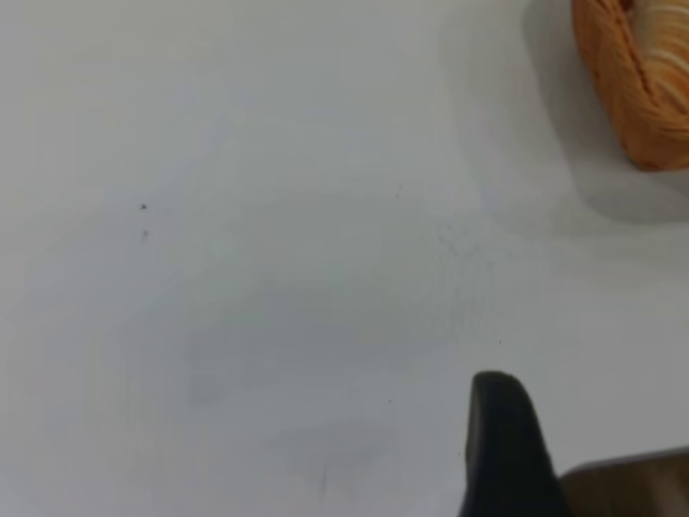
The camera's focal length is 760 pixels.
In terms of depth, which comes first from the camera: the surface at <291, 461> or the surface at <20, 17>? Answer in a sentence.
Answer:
I'd say the surface at <291, 461>.
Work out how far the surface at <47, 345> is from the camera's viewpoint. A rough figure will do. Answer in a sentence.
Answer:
I'd say 458 millimeters.
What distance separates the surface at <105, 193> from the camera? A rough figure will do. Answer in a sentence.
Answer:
I'd say 504 millimeters.
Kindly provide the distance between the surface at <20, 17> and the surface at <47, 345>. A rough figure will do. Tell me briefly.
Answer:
About 266 millimeters.
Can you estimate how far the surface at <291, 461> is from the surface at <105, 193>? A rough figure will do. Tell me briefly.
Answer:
Looks like 217 millimeters.
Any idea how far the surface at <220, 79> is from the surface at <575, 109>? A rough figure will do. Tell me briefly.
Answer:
Approximately 253 millimeters.
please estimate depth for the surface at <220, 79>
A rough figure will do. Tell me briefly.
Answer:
Close to 547 millimeters.
